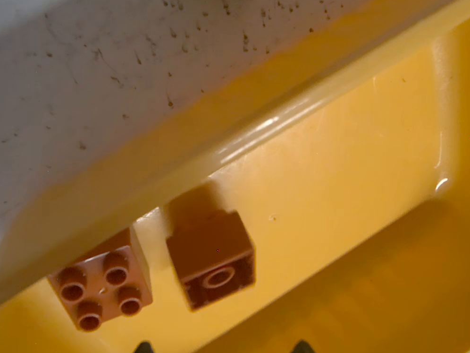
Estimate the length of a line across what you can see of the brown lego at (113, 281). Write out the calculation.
Physical size ≈ 3.4 cm
Edges: (67, 311), (145, 262)
Apparent size = sqrt((145 - 67)^2 + (311 - 262)^2) = 92 px
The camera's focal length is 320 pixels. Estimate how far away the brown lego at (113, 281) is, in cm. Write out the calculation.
Distance from the camera = focal length * physical size / apparent size = 320 * 3.4 / 92 = 11.8 cm
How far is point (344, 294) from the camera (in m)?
0.19
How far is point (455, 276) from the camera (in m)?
0.17
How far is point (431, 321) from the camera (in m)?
0.17
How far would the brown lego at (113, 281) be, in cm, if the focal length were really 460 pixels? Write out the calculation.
Distance from the camera = focal length * physical size / apparent size = 460 * 3.4 / 92 = 17.0 cm
